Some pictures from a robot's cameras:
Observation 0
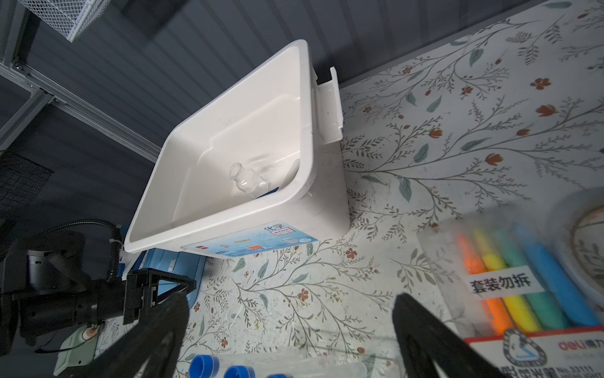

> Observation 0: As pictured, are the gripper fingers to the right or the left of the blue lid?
Right.
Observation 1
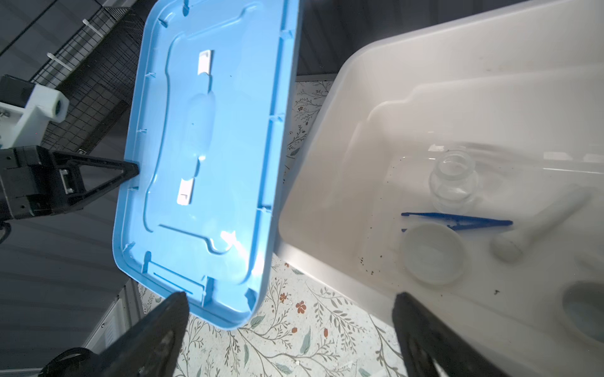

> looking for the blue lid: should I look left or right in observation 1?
Left.
